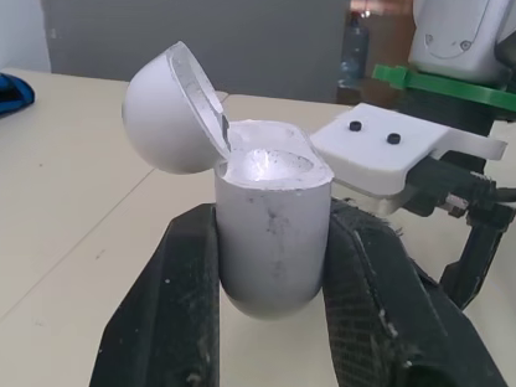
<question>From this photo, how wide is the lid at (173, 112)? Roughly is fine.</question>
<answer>2 cm</answer>
